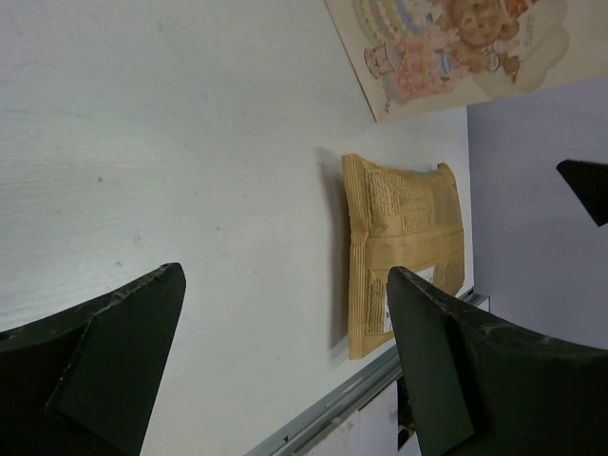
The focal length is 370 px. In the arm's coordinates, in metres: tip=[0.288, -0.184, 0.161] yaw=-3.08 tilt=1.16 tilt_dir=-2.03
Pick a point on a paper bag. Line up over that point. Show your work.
Paper bag: pixel (446, 47)
Where the gripper would land: (126, 261)
Offset right in the picture ≈ 0.254 m
Offset up in the picture ≈ 0.204 m
Picture right, in the arm's axes = (cos(yaw), sin(yaw)) = (cos(-3.08), sin(-3.08)) = (-0.998, -0.062)
Picture up, in the arm's axes = (-sin(yaw), cos(yaw)) = (0.062, -0.998)
Move = offset right · picture right + offset up · picture up = 0.254 · (-0.998, -0.062) + 0.204 · (0.062, -0.998) = (-0.241, -0.219) m
New position = tip + move = (0.288, -0.184) + (-0.241, -0.219) = (0.047, -0.403) m
Distance to move = √((-0.241)² + (-0.219)²) = 0.326 m
Lined up before the move (within 0.02 m)? 0.326 ≥ 0.02, so no
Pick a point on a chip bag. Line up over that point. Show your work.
Chip bag: pixel (403, 247)
Where the gripper would land: (126, 261)
Offset right in the picture ≈ 0.258 m
Offset up in the picture ≈ 0.008 m
Picture right, in the arm's axes = (cos(yaw), sin(yaw)) = (cos(-3.08), sin(-3.08)) = (-0.998, -0.062)
Picture up, in the arm's axes = (-sin(yaw), cos(yaw)) = (0.062, -0.998)
Move = offset right · picture right + offset up · picture up = 0.258 · (-0.998, -0.062) + 0.008 · (0.062, -0.998) = (-0.257, -0.024) m
New position = tip + move = (0.288, -0.184) + (-0.257, -0.024) = (0.031, -0.208) m
Distance to move = √((-0.257)² + (-0.024)²) = 0.258 m
Lined up before the move (within 0.02 m)? 0.258 ≥ 0.02, so no
